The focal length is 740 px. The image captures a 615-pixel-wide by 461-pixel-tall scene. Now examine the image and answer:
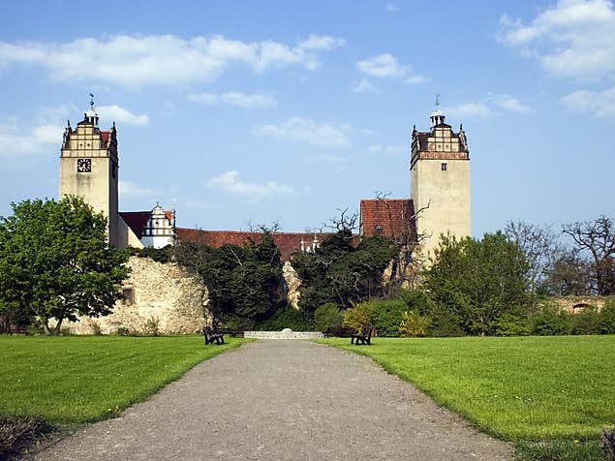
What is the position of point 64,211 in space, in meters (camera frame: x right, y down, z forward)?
(-11.99, -0.93, 36.07)

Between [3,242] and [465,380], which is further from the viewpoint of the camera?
[3,242]

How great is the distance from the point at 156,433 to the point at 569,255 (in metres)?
51.5

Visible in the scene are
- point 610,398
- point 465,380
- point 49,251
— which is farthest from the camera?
point 49,251

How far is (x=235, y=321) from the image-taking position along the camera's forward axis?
42.4 m

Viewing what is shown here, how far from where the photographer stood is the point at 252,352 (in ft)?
69.6

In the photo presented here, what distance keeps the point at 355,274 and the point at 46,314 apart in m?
16.8

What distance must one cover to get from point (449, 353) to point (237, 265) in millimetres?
26043

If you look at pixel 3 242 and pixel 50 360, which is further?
pixel 3 242

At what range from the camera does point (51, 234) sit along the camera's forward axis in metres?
34.7

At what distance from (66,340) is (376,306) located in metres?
13.9

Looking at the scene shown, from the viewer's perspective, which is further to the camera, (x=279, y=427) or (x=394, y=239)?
(x=394, y=239)

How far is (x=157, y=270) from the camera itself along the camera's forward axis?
44170 mm

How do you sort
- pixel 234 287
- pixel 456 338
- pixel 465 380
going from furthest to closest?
1. pixel 234 287
2. pixel 456 338
3. pixel 465 380

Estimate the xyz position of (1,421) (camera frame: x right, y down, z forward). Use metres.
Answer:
(-2.99, 1.87, 7.10)

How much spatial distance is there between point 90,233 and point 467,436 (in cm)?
3146

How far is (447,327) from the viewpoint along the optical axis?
104ft

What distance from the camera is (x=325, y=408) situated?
9643 millimetres

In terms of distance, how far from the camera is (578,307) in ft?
133

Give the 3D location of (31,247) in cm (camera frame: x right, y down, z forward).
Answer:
(-1274, 78, 3371)

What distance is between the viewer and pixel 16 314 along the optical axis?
39726mm

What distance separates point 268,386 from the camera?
12046mm

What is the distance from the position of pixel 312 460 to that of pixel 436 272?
29.1m
